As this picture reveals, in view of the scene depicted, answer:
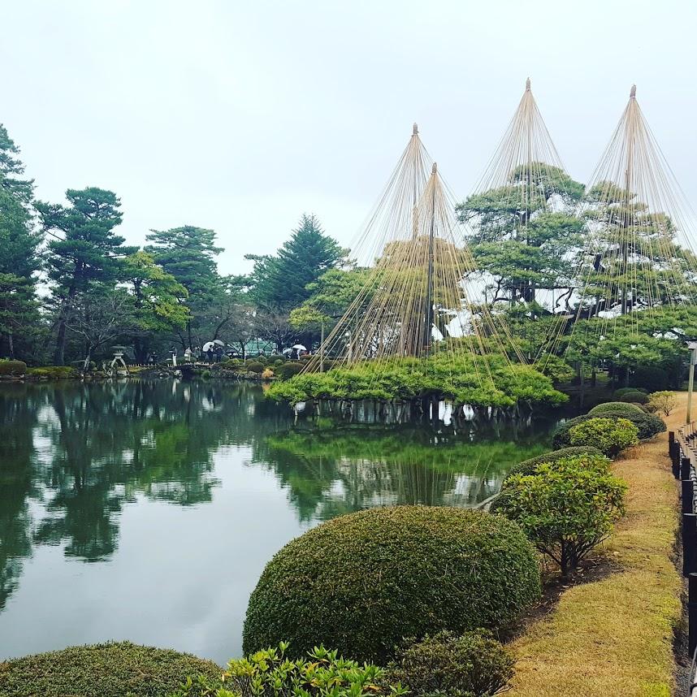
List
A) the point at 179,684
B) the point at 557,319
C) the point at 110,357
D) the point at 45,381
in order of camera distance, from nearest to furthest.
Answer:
1. the point at 179,684
2. the point at 557,319
3. the point at 45,381
4. the point at 110,357

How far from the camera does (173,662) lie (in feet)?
9.48

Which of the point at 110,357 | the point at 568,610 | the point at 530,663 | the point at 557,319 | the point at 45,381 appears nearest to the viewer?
the point at 530,663

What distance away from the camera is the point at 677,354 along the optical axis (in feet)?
66.4

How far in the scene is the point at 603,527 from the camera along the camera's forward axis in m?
5.42

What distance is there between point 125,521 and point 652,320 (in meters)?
17.3

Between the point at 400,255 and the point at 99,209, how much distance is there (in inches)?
943

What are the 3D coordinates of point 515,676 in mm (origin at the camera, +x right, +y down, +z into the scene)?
(892, 1751, 3584)

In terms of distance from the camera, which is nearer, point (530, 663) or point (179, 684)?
point (179, 684)

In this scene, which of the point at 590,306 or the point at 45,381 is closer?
the point at 590,306

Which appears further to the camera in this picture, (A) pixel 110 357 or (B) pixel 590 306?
(A) pixel 110 357

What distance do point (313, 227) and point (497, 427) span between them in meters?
27.0

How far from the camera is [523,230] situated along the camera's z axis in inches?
978

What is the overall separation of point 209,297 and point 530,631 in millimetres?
40783

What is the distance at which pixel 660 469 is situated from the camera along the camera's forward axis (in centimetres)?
940

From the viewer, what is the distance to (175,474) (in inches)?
454

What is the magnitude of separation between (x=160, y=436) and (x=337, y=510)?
7.96 meters

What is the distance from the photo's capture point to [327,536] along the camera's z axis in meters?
4.11

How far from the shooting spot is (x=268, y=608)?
3.78 meters

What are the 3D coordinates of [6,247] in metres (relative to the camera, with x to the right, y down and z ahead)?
(-16.83, -4.98, 33.06)

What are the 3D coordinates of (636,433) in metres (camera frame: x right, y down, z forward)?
(4.95, 1.46, 11.54)

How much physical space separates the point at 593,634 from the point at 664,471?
234 inches

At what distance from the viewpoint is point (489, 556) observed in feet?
13.2
